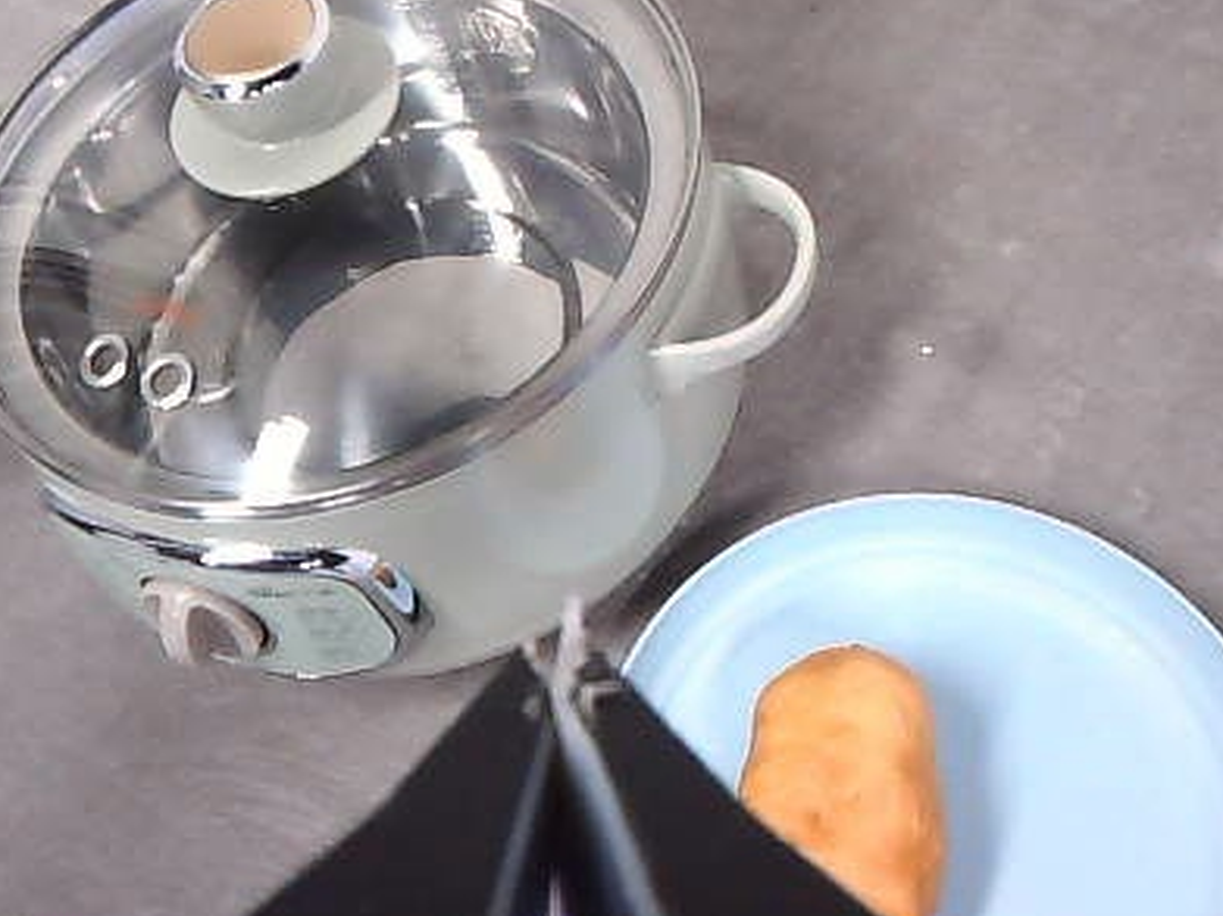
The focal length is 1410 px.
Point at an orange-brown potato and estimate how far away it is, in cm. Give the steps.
Pixel: (842, 764)
Edges: (764, 689), (943, 831)
Span in pixels = √((943 − 764)² + (831 − 689)²) = 228 px
Real span ≈ 6.2 cm
Distance = focal length × real span / span in pixels = 1410 × 6.2 / 228 = 38.3 cm
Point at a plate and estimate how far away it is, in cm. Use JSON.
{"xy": [1115, 764], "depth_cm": 42.4}
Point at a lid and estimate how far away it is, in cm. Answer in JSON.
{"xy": [433, 232], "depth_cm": 54.8}
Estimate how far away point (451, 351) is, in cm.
53.3
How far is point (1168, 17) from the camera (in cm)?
57.4
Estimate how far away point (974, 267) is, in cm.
53.2
